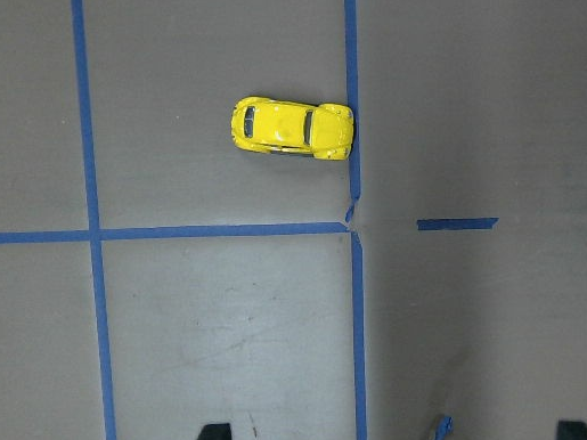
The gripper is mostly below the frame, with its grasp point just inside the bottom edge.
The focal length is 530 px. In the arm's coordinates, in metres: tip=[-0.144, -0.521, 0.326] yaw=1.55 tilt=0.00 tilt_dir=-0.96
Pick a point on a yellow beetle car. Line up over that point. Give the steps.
Yellow beetle car: at (268, 125)
Going straight down, the gripper lands at: (371, 259)
Offset right in the image ≈ -0.086 m
Offset up in the image ≈ 0.121 m
Image right, in the arm's axes = (cos(yaw), sin(yaw)) = (cos(1.55), sin(1.55)) = (0.021, 1.000)
Image up, in the arm's axes = (-sin(yaw), cos(yaw)) = (-1.000, 0.021)
Move = offset right × image right + offset up × image up = -0.086 × (0.021, 1.000) + 0.121 × (-1.000, 0.021) = (-0.123, -0.083) m
Goal = tip + move = (-0.144, -0.521) + (-0.123, -0.083) = (-0.267, -0.604) m
Length of the move = √((-0.123)² + (-0.083)²) = 0.148 m
Lined up before moving (within 0.02 m)? 0.148 ≥ 0.02, so no
